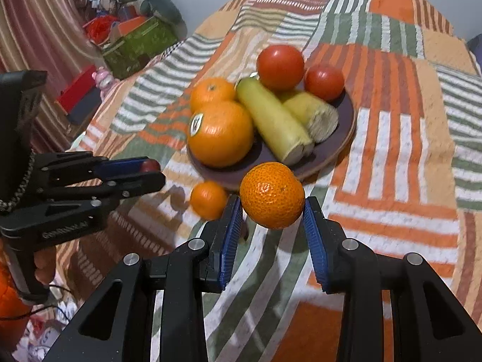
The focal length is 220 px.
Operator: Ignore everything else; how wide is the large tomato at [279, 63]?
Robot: 0.046m
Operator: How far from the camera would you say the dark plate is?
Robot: 0.204m
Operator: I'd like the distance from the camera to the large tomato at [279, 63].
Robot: 0.194m
